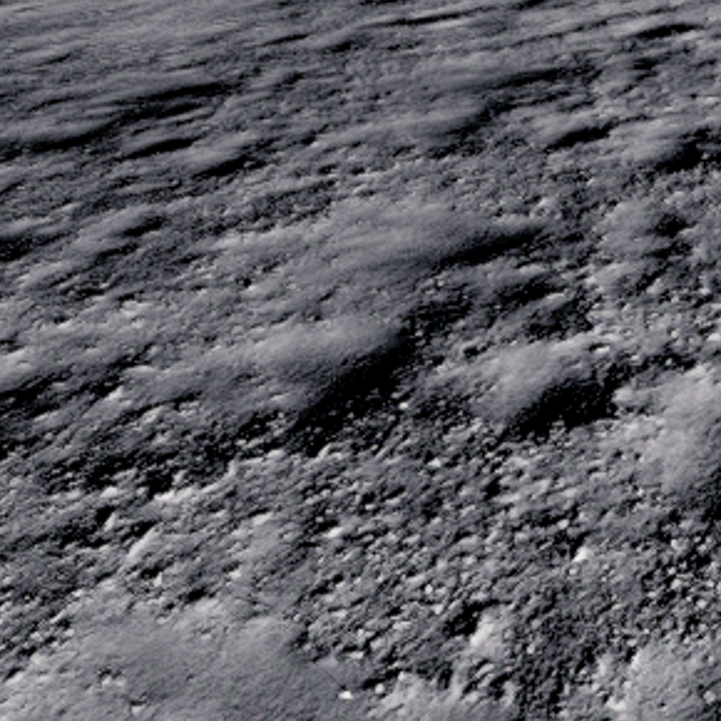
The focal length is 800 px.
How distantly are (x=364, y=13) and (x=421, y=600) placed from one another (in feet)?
36.5

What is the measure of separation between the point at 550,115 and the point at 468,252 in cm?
299

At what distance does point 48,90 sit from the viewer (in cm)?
1082

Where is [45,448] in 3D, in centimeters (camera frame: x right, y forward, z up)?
(-163, 437, -49)

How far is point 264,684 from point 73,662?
2.59 feet

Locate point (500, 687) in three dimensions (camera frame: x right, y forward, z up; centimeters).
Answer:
(51, 275, -119)

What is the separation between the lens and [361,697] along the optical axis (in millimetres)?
2814

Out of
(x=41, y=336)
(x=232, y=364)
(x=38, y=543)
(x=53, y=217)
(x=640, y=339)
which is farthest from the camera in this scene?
(x=53, y=217)

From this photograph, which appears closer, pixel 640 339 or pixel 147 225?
pixel 640 339

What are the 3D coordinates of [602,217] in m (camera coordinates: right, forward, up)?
(1.83, 5.91, 1.05)

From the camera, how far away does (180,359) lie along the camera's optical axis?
497cm

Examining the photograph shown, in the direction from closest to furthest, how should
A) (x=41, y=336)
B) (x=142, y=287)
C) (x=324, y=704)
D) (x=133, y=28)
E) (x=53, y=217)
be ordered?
1. (x=324, y=704)
2. (x=41, y=336)
3. (x=142, y=287)
4. (x=53, y=217)
5. (x=133, y=28)

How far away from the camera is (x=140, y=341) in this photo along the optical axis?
5.21 metres

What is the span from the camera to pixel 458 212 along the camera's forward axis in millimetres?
6296

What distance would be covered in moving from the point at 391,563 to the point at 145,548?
1127 millimetres

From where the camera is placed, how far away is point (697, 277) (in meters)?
5.00

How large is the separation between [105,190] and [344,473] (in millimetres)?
4828

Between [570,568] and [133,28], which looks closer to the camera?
[570,568]

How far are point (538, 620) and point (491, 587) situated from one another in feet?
0.81

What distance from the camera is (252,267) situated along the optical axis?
5.92m

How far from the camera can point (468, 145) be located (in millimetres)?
7522

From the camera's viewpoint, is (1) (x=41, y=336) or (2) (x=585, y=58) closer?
(1) (x=41, y=336)

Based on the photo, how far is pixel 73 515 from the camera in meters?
3.88
